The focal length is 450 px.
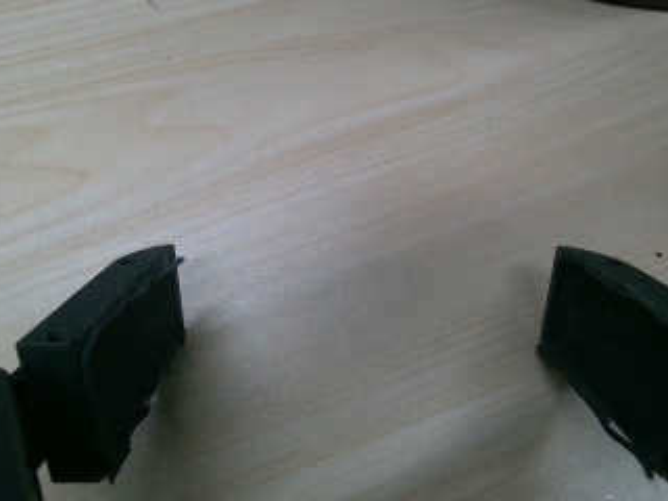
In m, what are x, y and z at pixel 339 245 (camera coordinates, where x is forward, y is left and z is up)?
(0.124, -0.001, 0.001)

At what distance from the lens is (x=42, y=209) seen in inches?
4.95

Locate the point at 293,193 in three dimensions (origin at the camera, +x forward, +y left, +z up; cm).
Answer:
(13.0, 1.2, 1.6)

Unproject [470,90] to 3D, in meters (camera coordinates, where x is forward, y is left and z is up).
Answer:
(0.148, -0.044, 0.052)

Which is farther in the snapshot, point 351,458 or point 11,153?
point 11,153

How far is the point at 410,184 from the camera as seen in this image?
13.2 centimetres

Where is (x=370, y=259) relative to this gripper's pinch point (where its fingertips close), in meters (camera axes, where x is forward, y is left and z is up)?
(0.009, -0.002, 0.005)

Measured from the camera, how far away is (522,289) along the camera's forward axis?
0.121 meters

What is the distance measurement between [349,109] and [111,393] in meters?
0.108

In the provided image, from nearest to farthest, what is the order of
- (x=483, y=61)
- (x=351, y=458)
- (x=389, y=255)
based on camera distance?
(x=351, y=458), (x=389, y=255), (x=483, y=61)

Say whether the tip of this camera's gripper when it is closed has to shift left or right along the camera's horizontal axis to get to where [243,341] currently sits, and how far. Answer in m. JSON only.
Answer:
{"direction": "left", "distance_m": 0.030}

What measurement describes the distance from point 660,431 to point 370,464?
0.057m

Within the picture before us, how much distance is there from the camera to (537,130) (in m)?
0.141

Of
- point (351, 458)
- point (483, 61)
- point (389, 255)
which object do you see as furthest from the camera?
point (483, 61)

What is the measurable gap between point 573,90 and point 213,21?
0.126 meters

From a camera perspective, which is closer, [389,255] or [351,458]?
[351,458]

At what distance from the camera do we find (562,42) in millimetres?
159

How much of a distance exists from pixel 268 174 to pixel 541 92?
0.305ft

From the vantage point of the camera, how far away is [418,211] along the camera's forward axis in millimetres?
128

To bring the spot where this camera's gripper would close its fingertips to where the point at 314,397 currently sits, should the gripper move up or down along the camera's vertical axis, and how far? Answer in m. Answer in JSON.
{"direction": "down", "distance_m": 0.027}

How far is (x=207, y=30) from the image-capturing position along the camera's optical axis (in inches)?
6.31

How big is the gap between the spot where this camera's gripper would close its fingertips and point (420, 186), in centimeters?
3.6

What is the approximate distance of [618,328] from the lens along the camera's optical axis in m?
0.078

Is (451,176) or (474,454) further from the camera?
(451,176)

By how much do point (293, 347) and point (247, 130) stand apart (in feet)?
0.226

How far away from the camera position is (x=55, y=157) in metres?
0.134
